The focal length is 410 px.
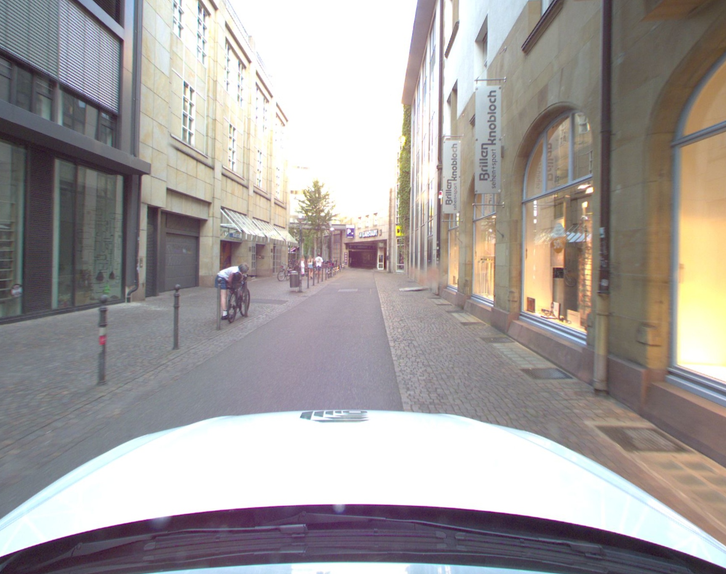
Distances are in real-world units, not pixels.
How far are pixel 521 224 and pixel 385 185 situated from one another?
33.5 metres

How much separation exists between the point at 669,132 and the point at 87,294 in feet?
39.2

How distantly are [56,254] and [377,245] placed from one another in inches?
1676

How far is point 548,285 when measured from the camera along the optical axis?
8.09 m

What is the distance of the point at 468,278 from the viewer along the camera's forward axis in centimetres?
1197

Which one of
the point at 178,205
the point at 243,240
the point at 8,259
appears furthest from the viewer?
the point at 243,240

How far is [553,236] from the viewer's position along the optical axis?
6.64 m

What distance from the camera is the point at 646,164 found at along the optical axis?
4.12m

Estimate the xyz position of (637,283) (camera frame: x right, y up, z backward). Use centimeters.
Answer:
(263, 5, -424)

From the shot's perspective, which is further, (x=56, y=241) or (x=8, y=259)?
(x=56, y=241)

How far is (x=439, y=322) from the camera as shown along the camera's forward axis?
9427 millimetres

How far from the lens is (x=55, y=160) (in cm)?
882

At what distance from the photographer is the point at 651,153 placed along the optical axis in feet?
13.4

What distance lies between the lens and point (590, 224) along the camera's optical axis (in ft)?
16.6

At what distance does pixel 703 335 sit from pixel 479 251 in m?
7.80

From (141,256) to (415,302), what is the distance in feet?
29.1

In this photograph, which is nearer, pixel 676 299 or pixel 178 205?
pixel 676 299

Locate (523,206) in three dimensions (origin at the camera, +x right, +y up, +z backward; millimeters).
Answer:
(2977, 1525, -7907)

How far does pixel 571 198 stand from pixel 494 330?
2865 mm

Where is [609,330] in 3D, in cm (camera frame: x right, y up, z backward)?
(264, -44, -475)

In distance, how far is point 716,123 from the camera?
347cm

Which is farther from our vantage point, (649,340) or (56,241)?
(56,241)

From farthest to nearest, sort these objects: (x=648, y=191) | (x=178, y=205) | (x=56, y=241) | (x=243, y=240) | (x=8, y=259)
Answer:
(x=243, y=240) > (x=178, y=205) > (x=56, y=241) > (x=8, y=259) > (x=648, y=191)
